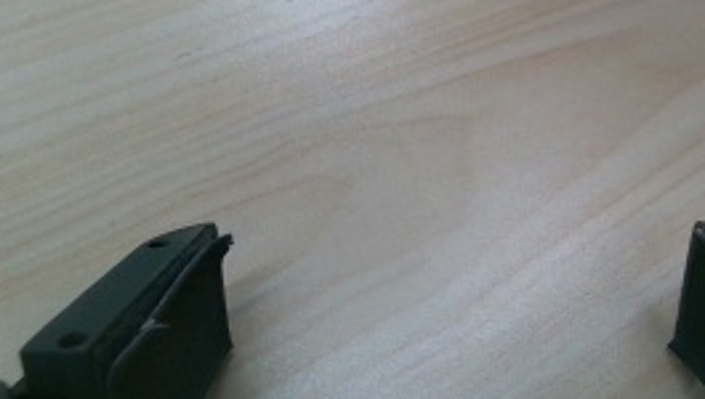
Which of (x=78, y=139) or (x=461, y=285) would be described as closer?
(x=461, y=285)

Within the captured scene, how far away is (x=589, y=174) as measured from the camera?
0.118m

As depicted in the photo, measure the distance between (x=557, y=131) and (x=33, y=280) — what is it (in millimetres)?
110

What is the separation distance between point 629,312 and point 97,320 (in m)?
0.088

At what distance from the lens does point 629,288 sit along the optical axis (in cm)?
10.5

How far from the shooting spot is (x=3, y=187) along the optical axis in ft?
0.409

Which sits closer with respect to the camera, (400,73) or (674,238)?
(674,238)

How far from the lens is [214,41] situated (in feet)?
0.468

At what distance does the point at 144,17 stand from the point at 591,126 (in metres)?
0.110

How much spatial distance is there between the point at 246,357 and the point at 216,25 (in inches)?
3.28

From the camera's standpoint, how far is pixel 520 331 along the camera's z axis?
0.103 meters

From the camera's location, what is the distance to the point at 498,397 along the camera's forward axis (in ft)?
0.318

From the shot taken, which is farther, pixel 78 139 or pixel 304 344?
pixel 78 139

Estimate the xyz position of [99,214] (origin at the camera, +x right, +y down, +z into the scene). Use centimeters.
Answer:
(-5.1, 0.3, 12.0)

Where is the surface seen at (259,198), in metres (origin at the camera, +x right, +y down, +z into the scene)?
(-0.019, 0.000, 0.120)

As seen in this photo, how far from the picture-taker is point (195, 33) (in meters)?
0.144

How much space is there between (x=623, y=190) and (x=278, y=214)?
0.234ft

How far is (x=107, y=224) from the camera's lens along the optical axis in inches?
4.68

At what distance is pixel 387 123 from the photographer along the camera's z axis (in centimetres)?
12.8

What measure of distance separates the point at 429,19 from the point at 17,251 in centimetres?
10.4

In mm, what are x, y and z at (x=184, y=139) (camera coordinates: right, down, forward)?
(-36, -13, 129)
